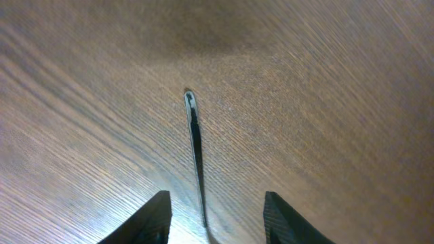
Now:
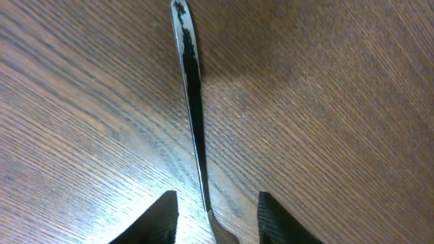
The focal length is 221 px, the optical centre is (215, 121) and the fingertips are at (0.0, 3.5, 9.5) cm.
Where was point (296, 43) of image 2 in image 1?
[258, 112]
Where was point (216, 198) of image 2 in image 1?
[211, 218]
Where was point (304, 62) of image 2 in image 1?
[264, 124]
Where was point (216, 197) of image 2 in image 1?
[211, 217]
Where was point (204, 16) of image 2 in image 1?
[203, 99]
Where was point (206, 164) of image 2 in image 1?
[204, 192]
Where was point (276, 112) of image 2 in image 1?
[249, 155]
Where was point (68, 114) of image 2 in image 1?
[116, 160]
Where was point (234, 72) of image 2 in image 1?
[221, 131]
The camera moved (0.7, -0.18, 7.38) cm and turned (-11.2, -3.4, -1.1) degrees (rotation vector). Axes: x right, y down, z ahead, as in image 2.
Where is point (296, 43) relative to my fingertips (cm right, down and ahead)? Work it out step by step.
In image 1: (258, 112)
Lens distortion: small, but the point shifts too little to triangulate reliably
Depth ~ 12.6 cm
Right of the camera = (x - centre x) * depth / focal length = (296 - 215) * 12.6 / 221 = 4.6 cm
Down from the camera = (y - centre y) * depth / focal length = (43 - 121) * 12.6 / 221 = -4.4 cm
Offset = (right, down, depth) - fingertips = (4.6, -4.4, 12.6) - (0.0, 3.5, 9.5) = (4.6, -7.9, 3.1) cm
Between the fingers? no
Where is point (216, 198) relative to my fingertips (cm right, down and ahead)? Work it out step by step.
In image 1: (211, 218)
Lens distortion: small
Corrected for the turn = (211, 218) rotated by (11.2, 3.4, 1.1) degrees = (223, 170)
Disparity in y = 170 - 198 = -28 px
Pixels from centre = 170 - 121 = 49 px
Depth = (focal length * move down - pixels from centre * move ahead) / disparity = (221 * (-0.18) - 49 * 7.38) / (-28) = (-39.78 - 361.62) / (-28) = -401.4 / (-28) = 14.3 cm
Right of the camera = (x - centre x) * depth / focal length = (216 - 215) * 14.3 / 221 = 0.1 cm
Down from the camera = (y - centre y) * depth / focal length = (198 - 121) * 14.3 / 221 = 5.0 cm
Offset = (right, down, depth) - fingertips = (0.1, 5.0, 14.3) - (0.0, 3.5, 9.5) = (0.1, 1.5, 4.8) cm
Between the fingers? no
